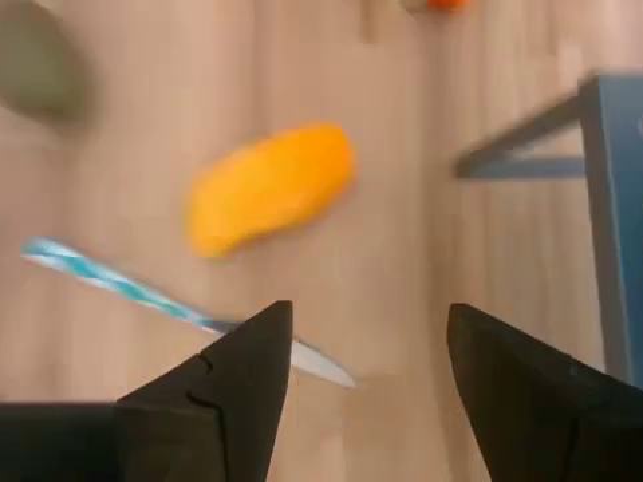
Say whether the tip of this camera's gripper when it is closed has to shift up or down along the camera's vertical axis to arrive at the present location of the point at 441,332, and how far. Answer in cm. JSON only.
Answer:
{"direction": "down", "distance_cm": 4.7}

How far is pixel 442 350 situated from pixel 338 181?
0.467 ft

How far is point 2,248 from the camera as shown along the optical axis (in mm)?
287

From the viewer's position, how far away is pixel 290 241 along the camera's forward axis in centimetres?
30.5

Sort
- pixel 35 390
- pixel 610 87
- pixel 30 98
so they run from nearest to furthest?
pixel 610 87 → pixel 30 98 → pixel 35 390

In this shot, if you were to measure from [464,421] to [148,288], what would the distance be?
23.8 centimetres

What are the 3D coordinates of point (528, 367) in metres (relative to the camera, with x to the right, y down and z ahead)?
(0.034, 0.021, 0.071)

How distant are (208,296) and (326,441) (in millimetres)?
127

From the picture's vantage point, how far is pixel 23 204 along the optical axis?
290 millimetres

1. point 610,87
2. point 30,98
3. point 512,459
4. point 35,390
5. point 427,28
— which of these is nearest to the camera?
point 512,459

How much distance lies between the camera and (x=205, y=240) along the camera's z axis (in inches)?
10.60

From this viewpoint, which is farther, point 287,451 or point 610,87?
point 287,451

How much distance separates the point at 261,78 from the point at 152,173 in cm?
10.0

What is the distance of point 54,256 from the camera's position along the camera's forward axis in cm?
28.3

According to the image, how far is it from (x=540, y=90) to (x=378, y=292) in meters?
0.202

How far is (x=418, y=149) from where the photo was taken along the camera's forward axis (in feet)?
1.048

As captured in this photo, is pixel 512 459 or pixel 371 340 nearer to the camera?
pixel 512 459

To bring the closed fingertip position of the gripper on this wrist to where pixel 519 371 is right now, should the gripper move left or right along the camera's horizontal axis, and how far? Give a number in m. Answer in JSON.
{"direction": "right", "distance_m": 0.019}

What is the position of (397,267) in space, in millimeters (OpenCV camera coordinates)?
(54, 19, 312)

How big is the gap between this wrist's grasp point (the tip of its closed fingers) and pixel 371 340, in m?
0.205

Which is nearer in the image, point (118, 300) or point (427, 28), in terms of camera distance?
point (118, 300)

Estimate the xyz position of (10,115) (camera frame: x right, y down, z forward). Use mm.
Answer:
(-203, -82, 293)

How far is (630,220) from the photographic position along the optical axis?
16.7 cm

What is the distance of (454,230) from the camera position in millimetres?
318

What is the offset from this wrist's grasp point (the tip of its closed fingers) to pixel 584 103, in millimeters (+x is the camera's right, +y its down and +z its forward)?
(94, -76, 68)

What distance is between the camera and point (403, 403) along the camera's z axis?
30.5cm

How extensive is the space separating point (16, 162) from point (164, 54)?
119 millimetres
